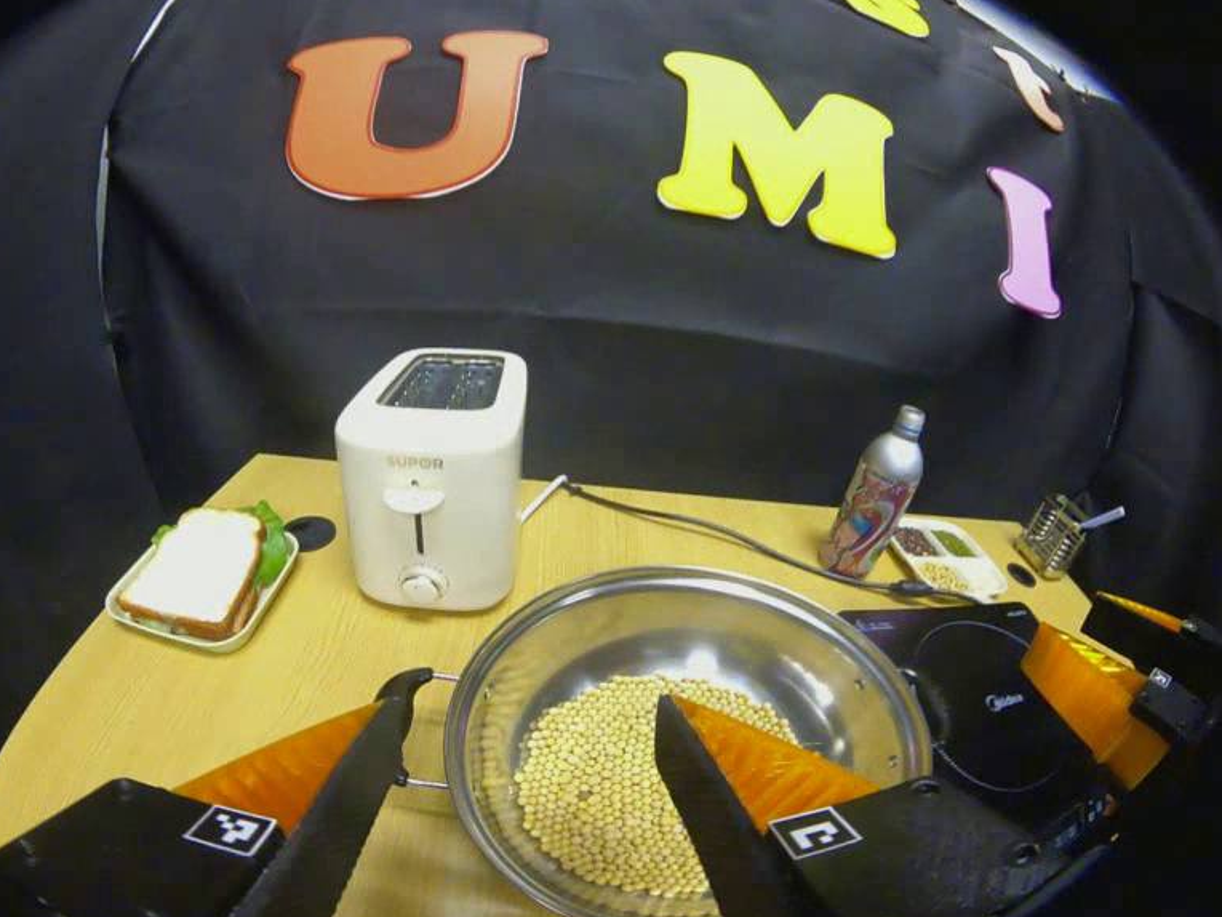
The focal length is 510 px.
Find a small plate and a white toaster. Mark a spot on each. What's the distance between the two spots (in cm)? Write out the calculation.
Small plate: pixel (173, 636), depth ≈ 26.4 cm
White toaster: pixel (429, 428), depth ≈ 28.9 cm
Gap across the image ≈ 23.4 cm
Depth gap = 28.9 − 26.4 = 2.5 cm
Straight-line distance = √(gap across the image² + depth gap²) = √(23.4² + 2.5²) = 23.5 cm
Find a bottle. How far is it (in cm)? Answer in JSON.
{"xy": [891, 460], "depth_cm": 34.8}
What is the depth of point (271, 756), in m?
0.099
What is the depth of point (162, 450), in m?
0.571
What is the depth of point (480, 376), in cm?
38.0
